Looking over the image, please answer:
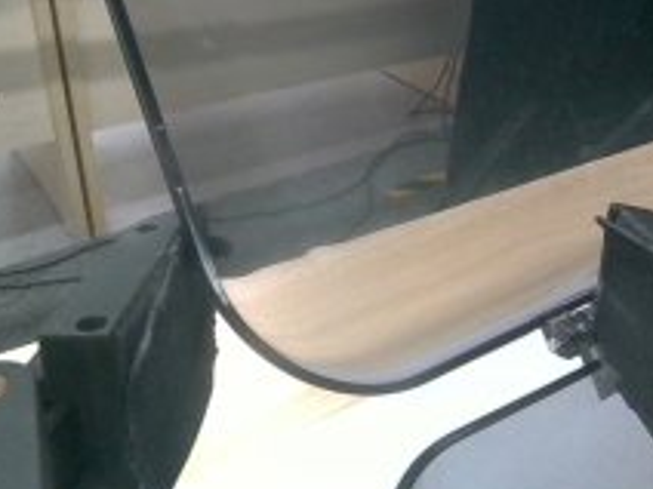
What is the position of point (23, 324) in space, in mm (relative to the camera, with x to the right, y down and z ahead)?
(-548, 144, 1225)

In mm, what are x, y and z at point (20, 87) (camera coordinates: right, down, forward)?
(-538, -277, 1171)

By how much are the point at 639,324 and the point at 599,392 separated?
0.042ft

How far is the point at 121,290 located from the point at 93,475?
0.02 m

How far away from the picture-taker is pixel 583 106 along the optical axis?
0.18 m

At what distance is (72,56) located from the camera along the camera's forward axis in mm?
1203

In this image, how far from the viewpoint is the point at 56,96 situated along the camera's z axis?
1.22 meters

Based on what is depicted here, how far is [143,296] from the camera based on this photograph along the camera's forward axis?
0.252ft

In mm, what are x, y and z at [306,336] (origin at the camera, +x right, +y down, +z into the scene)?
(-3, 15, 113)

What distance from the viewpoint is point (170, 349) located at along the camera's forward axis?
82 millimetres

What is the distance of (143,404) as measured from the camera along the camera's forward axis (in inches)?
2.93

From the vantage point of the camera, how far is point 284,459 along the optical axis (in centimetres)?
20.1

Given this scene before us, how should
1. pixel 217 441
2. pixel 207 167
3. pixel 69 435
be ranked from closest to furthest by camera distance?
pixel 69 435
pixel 207 167
pixel 217 441

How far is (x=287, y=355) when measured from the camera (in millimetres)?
108

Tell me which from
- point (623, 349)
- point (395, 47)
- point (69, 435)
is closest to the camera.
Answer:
point (69, 435)

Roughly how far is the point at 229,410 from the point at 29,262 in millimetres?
1273

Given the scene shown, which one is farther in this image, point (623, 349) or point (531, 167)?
point (531, 167)

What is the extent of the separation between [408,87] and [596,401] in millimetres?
94

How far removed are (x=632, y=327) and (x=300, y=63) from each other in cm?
9.5

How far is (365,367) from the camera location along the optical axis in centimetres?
10.3

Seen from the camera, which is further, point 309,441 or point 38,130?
point 38,130

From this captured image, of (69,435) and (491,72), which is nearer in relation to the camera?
(69,435)
